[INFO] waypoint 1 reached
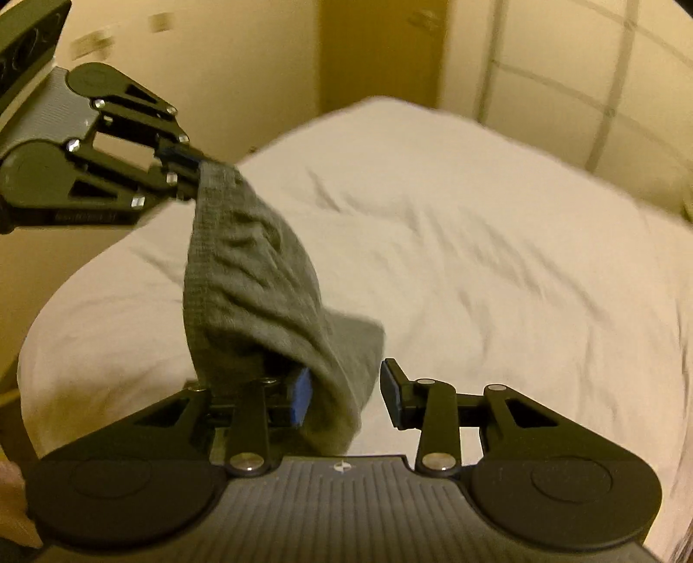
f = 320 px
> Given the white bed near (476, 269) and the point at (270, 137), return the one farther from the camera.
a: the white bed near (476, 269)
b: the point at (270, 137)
b
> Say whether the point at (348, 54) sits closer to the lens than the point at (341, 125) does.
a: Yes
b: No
b
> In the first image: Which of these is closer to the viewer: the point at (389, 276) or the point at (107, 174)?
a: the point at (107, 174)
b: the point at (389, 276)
a
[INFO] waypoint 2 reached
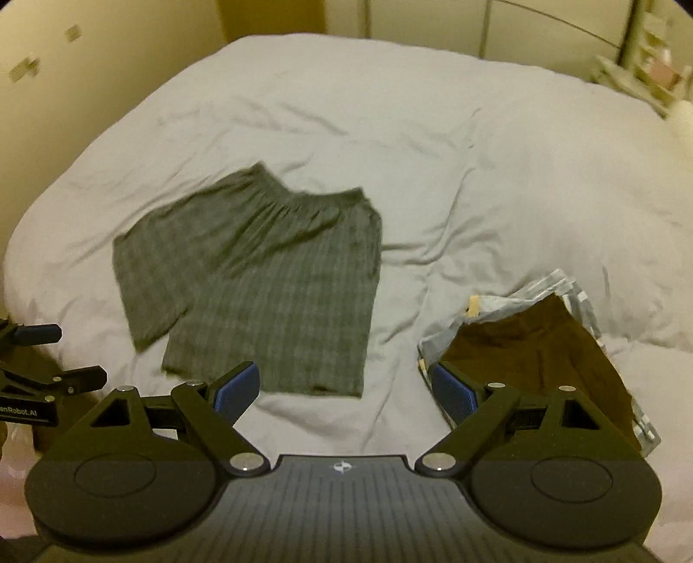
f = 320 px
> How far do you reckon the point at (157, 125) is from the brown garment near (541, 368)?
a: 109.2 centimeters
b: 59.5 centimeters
a
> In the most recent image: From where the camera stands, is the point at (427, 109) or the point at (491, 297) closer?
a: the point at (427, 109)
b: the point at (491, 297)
b
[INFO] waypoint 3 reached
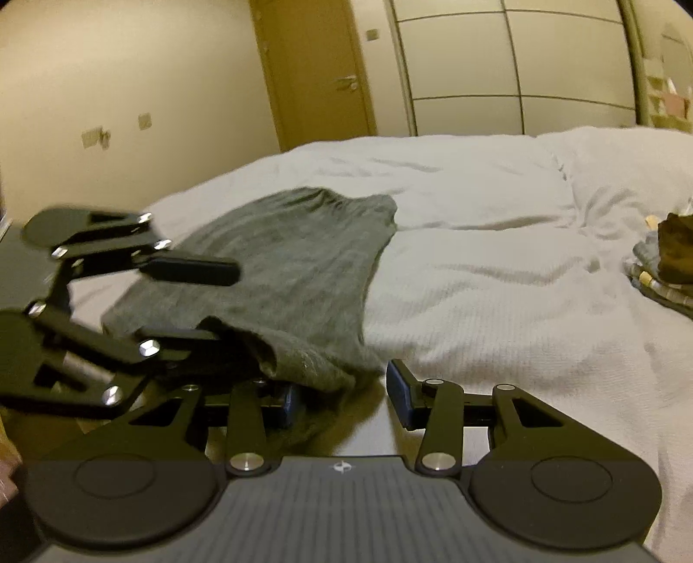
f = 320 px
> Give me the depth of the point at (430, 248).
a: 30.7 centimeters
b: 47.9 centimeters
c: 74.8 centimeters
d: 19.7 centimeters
a
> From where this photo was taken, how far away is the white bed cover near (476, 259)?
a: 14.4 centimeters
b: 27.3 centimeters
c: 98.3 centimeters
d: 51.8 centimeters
b
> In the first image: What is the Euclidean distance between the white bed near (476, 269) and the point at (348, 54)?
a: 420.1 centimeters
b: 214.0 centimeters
b
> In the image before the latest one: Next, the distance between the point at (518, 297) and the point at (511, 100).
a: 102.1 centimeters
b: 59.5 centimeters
b
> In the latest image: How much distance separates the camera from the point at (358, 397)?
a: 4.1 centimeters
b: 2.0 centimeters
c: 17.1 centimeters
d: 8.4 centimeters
c
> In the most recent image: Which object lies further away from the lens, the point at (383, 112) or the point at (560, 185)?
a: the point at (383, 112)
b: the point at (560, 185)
a
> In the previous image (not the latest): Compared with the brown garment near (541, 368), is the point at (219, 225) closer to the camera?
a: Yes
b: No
b
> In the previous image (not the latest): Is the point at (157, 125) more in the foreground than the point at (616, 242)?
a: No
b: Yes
a
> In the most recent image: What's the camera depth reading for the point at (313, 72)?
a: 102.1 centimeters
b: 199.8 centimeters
b
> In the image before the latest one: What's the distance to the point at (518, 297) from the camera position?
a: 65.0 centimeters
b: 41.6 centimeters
b
